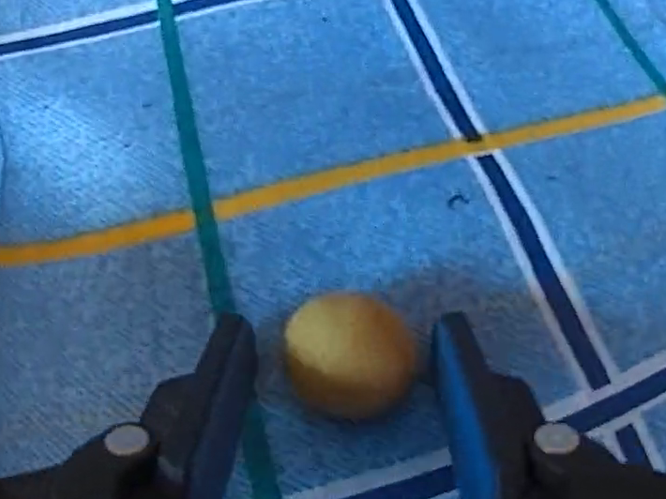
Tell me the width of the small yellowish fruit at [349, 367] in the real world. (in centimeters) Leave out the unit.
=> 2.8
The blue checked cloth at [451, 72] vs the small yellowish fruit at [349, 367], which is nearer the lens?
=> small yellowish fruit
